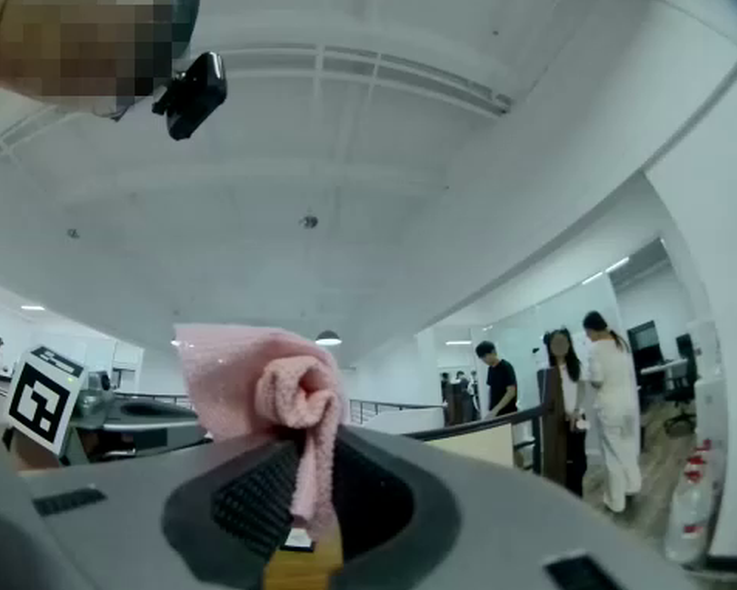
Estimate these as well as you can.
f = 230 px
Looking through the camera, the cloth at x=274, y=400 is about 0.087 m away.
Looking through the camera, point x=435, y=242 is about 3.133 m away.
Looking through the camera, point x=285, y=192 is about 2.657 m away.
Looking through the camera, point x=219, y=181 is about 2.267 m away.
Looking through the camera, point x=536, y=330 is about 3.568 m away.
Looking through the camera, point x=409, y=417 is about 2.669 m away.
